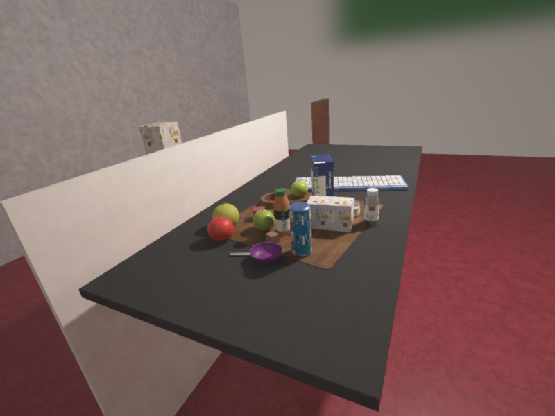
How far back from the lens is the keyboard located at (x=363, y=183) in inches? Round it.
46 inches
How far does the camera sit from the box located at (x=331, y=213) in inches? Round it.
33 inches
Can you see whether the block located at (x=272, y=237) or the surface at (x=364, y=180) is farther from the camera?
the surface at (x=364, y=180)
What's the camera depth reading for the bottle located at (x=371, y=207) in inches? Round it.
34 inches
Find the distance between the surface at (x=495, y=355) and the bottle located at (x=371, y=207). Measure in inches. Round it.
48 inches
